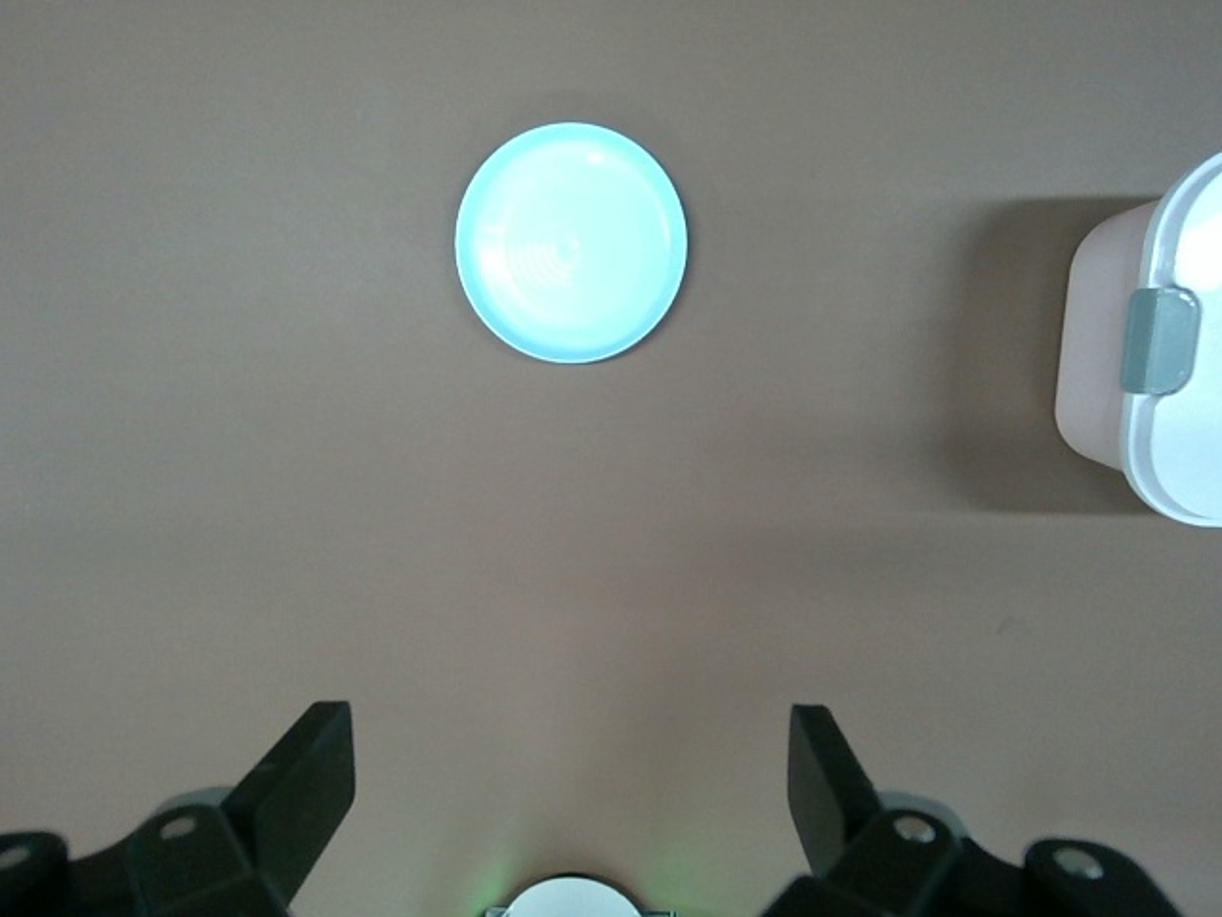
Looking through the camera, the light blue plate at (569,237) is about 599 millimetres away.
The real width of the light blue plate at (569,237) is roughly 184 millimetres.
